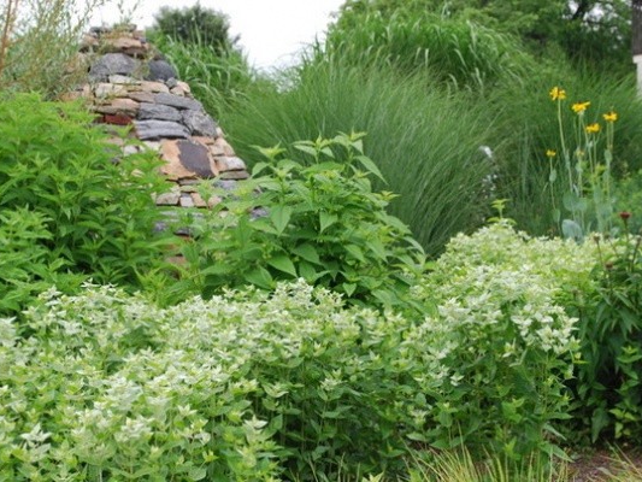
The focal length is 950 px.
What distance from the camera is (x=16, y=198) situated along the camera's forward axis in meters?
5.02

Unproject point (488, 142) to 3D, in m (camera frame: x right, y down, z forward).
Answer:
(1.57, -0.92, 8.97)

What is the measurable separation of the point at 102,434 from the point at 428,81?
8.30 meters

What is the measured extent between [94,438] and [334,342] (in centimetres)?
113

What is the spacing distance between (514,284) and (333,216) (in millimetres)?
1101

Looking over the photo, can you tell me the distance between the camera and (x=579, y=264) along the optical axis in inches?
172

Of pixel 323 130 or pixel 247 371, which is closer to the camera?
pixel 247 371

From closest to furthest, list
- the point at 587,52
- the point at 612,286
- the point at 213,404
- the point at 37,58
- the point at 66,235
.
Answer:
1. the point at 213,404
2. the point at 612,286
3. the point at 66,235
4. the point at 37,58
5. the point at 587,52

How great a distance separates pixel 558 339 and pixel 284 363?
0.92m

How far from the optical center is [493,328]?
317 centimetres

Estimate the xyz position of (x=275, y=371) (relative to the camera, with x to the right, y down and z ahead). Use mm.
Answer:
(-147, 421, 3068)

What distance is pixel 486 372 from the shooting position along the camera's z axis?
3276mm

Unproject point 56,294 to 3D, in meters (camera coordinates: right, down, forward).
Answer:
(-0.95, 0.19, 3.42)

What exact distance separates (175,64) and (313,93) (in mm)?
3901

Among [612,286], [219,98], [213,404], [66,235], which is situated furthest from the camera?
[219,98]

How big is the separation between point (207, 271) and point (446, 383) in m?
1.37

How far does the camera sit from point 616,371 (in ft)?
13.3

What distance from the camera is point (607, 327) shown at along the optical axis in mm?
4080

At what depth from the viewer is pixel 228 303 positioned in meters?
3.64

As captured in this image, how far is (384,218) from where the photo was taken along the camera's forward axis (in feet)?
14.3

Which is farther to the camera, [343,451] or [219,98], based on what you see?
[219,98]

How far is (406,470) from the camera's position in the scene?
3.35 m

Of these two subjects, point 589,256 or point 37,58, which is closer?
point 589,256
